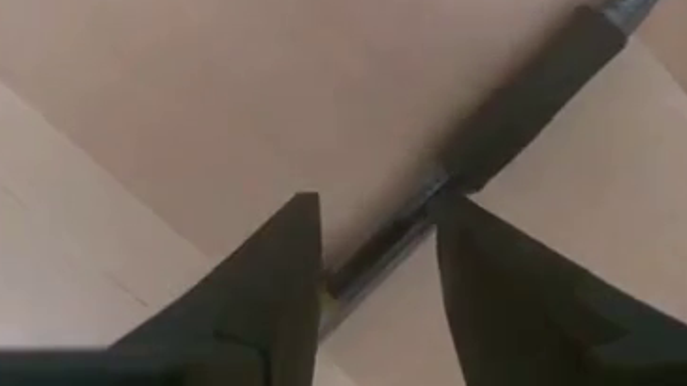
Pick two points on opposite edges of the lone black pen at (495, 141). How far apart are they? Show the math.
Physical span: about 1.2 cm
Edge pixels: (468, 114), (512, 158)
Span in pixels = sqrt((512 - 468)^2 + (158 - 114)^2) = 62 px
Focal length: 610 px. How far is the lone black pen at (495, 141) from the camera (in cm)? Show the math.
Distance = focal length * physical span / span in pixels = 610 * 1.2 / 62 = 11.8 cm
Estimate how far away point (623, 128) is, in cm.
11.9
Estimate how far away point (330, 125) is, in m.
0.119
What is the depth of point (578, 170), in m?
0.122
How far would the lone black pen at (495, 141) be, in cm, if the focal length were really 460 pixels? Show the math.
Distance = focal length * physical span / span in pixels = 460 * 1.2 / 62 = 8.9 cm
